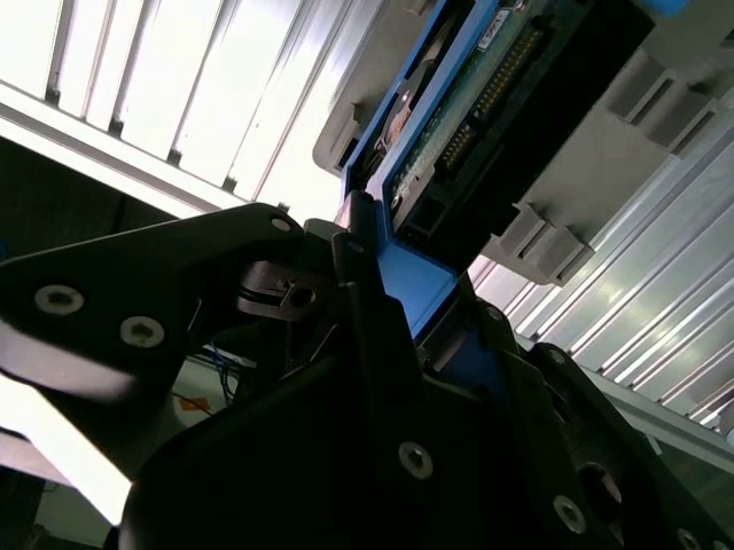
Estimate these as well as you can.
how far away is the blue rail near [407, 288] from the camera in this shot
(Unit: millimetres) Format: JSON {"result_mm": 135}
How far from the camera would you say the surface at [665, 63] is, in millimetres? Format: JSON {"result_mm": 268}
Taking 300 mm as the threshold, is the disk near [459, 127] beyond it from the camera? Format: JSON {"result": false}
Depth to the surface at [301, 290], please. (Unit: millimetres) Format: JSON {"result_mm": 113}
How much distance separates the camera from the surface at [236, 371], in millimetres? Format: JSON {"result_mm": 1307}
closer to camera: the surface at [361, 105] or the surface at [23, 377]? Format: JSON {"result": "surface at [23, 377]"}
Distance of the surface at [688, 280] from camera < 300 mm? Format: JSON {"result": false}
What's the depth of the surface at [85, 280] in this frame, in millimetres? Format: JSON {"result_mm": 74}
